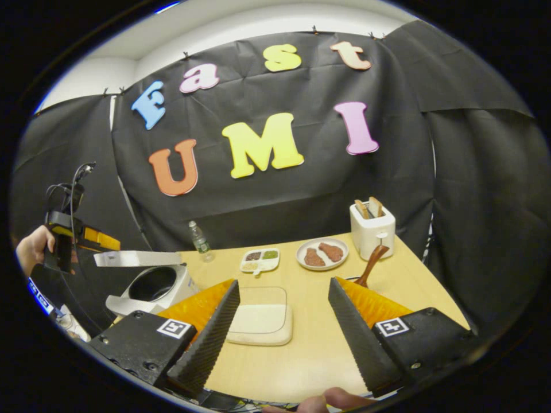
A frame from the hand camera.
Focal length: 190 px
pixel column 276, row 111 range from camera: 0.830 m
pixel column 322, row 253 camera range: 0.708 m
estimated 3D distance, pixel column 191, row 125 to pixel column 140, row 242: 0.865 m
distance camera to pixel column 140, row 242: 0.938 m
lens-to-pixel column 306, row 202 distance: 0.920 m
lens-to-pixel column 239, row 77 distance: 0.764 m
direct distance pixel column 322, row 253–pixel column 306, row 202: 0.318 m
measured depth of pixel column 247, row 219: 0.955 m
